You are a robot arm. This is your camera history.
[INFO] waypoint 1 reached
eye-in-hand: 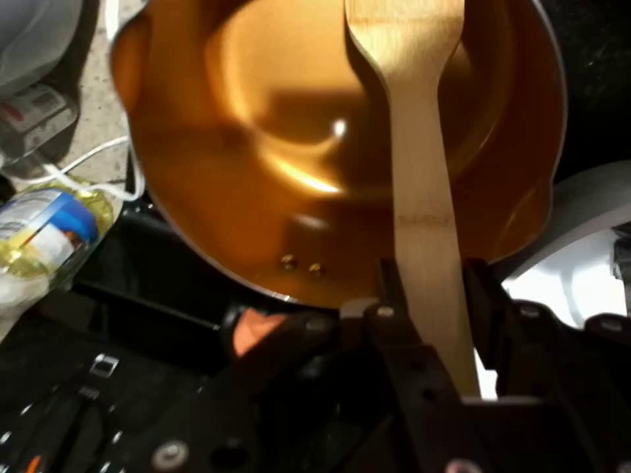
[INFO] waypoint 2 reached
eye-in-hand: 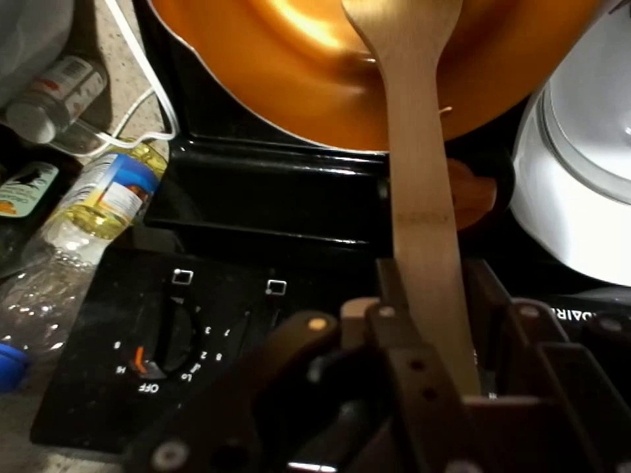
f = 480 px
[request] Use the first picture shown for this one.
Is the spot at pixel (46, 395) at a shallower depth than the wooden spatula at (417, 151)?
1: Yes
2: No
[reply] 2
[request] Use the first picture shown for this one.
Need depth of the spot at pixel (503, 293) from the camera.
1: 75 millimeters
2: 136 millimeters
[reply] 2
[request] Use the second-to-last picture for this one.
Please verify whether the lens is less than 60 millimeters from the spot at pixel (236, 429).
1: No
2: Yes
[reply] 1
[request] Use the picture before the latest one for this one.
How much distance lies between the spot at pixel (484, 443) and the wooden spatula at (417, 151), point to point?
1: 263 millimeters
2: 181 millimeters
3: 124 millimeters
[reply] 3
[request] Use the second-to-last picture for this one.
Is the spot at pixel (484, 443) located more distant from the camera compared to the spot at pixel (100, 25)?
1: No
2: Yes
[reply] 1
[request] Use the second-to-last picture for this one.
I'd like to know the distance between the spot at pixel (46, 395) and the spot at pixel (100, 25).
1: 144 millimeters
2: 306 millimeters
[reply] 2
